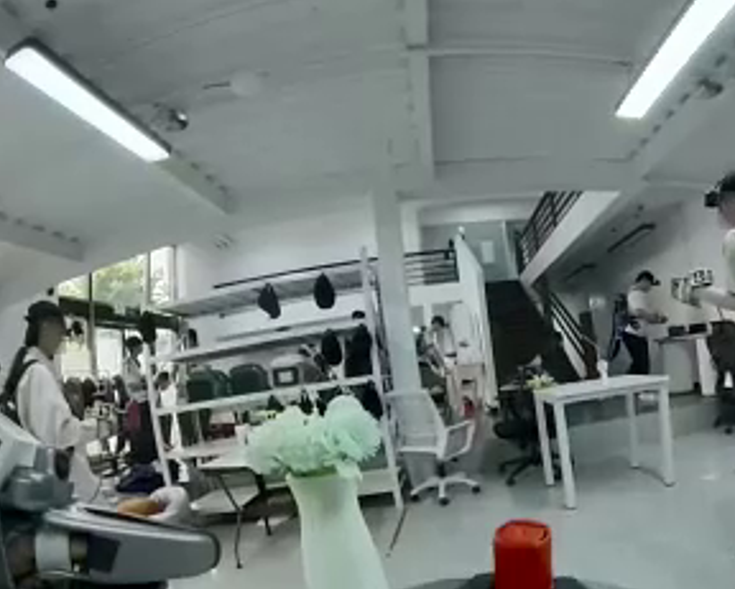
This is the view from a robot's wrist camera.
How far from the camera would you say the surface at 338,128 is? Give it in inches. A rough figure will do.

120 in

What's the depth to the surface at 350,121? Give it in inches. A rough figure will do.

117 in

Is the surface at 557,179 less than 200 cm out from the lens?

no

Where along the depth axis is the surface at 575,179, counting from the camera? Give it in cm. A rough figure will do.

333 cm

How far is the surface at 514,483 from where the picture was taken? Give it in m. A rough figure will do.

2.51 m

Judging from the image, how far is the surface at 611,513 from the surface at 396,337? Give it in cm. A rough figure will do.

221 cm

